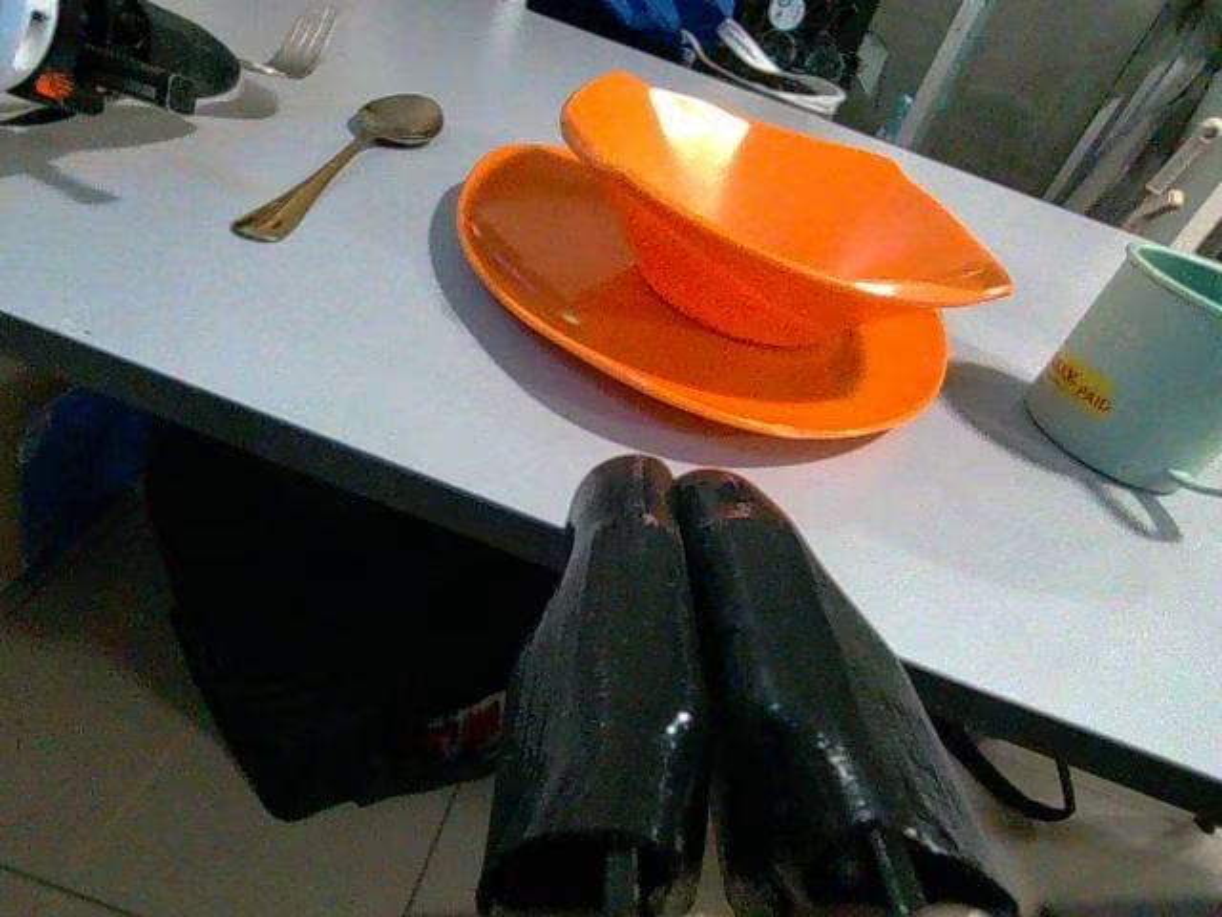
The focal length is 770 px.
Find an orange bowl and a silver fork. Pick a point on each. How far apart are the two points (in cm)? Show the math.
Orange bowl: at (816, 239), depth ~ 37.3 cm
Silver fork: at (298, 52), depth ~ 37.4 cm
Offset in the image plane ~ 26.8 cm
Depth offset = 37.4 - 37.3 = 0.1 cm
Total distance = sqrt(offset in the image plane**2 + depth offset**2) = sqrt(26.8**2 + 0.1**2) = 26.8 cm
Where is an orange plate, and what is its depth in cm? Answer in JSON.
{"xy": [541, 234], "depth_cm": 34.4}
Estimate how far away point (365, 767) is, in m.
0.794
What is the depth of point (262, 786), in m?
0.797
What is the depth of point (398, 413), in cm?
23.5
